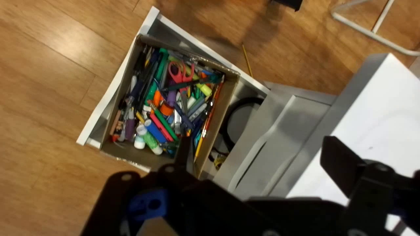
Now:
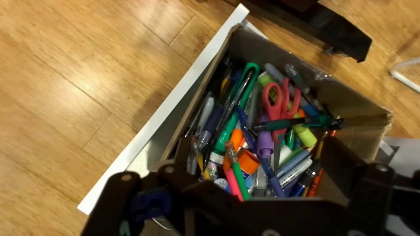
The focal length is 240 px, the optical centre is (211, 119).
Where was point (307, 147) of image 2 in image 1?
[206, 95]
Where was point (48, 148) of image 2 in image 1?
[53, 106]
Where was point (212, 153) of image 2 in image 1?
[144, 105]
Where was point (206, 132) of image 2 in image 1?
[132, 97]
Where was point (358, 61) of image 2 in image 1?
[295, 9]
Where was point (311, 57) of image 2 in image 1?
[259, 8]
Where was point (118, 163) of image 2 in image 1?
[93, 115]
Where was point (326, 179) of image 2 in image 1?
[215, 115]
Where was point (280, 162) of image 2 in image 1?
[188, 107]
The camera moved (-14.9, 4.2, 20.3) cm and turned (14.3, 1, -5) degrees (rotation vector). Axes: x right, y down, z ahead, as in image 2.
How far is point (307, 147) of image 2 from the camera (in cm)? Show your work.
Same point in image 1: (206, 95)
Lens distortion: small
Corrected for the turn = (206, 95) rotated by (-14.3, -1, 5) degrees = (201, 155)
Disparity in x = 201 - 307 = -106 px
Pixels from centre = 201 - 211 = -10 px
Depth = (focal length × move right - pixels from centre × move ahead) / disparity = (240 × (-14.9) - (-10) × 20.3) / (-106) = (-3576 - (-203)) / (-106) = -3373 / (-106) = 31.8 cm
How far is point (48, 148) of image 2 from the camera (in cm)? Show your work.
Same point in image 1: (53, 106)
Lens distortion: small
Corrected for the turn = (53, 106) rotated by (-14.3, -1, 5) degrees = (44, 152)
Disparity in x = 44 - 48 = -4 px, too small to triangulate
Depth ≈ 71.5 cm
